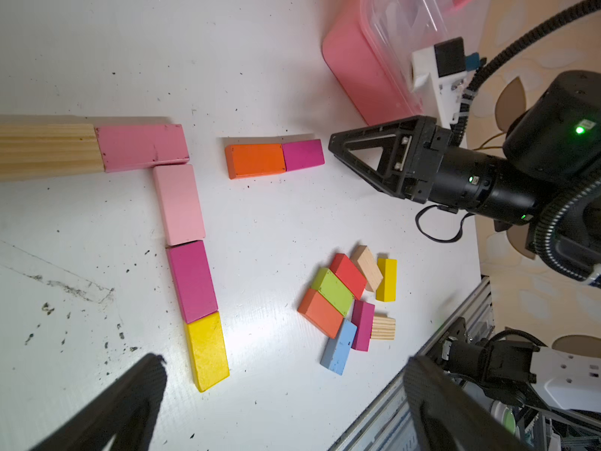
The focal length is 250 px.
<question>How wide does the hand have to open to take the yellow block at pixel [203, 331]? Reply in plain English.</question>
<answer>Width-wise, the yellow block at pixel [203, 331] comes in at 2.9 cm.</answer>
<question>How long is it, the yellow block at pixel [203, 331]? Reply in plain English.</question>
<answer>End to end, the yellow block at pixel [203, 331] spans about 5.7 cm.</answer>
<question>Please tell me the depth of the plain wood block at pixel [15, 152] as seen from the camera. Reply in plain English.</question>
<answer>The plain wood block at pixel [15, 152] appears at a camera distance of 15.3 cm.</answer>
